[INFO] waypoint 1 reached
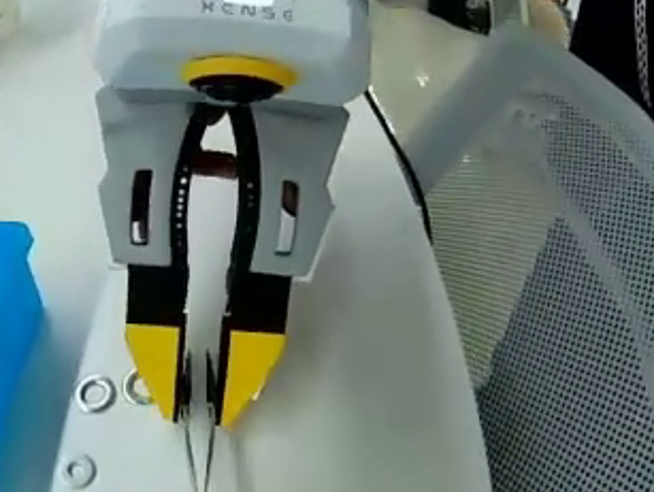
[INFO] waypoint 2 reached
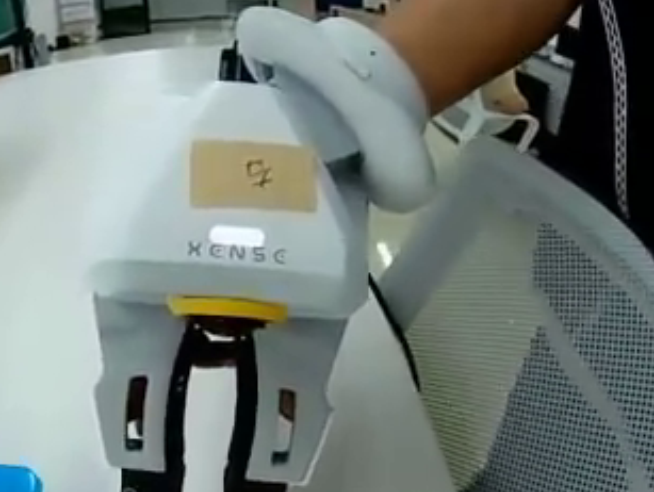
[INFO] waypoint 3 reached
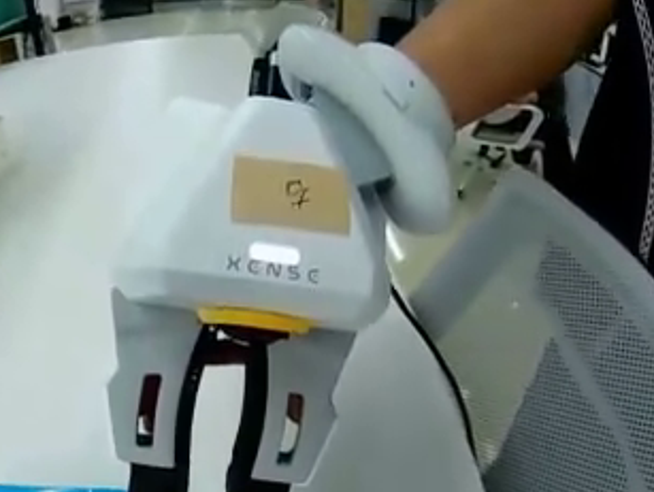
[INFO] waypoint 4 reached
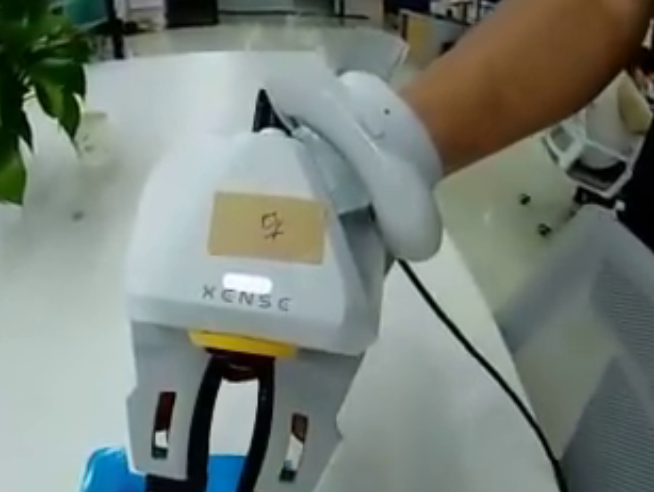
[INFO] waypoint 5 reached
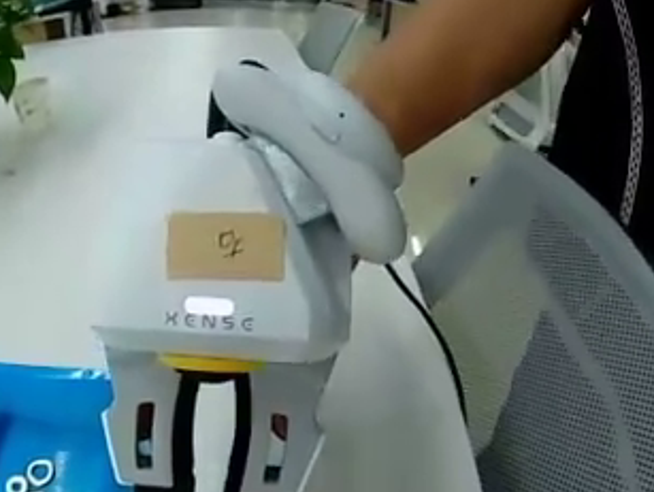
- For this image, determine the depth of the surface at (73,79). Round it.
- 0.87 metres.
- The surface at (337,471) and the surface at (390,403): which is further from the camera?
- The surface at (390,403).
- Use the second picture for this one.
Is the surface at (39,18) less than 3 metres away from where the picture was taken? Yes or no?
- No.
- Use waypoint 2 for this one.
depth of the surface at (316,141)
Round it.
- 0.10 metres.
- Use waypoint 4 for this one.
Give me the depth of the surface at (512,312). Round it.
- 0.44 metres.
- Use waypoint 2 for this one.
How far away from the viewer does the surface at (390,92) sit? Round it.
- 0.10 metres.
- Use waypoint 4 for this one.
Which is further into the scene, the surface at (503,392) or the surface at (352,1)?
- The surface at (352,1).
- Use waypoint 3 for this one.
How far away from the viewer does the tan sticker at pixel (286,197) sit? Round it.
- 0.09 metres.
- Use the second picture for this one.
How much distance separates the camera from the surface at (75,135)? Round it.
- 0.65 metres.
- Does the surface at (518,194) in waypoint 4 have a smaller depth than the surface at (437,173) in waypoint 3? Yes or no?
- No.
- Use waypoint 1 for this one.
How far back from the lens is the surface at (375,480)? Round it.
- 0.18 metres.
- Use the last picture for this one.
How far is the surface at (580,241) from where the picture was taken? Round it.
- 0.32 metres.
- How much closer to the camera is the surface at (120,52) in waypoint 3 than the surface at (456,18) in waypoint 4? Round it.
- 3.65 metres.
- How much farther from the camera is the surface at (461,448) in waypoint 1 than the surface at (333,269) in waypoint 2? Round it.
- 0.11 metres.
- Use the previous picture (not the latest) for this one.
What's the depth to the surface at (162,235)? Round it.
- 0.10 metres.
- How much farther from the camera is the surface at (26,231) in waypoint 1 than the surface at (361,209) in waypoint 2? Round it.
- 0.05 metres.
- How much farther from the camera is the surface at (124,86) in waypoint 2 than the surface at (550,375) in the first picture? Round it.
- 0.70 metres.
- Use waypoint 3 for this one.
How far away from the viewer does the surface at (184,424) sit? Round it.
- 0.15 metres.
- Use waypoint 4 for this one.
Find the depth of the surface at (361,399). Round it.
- 0.35 metres.
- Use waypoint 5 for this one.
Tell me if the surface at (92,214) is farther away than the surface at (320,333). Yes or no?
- Yes.
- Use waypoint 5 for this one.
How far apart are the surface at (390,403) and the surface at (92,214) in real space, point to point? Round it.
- 0.36 metres.
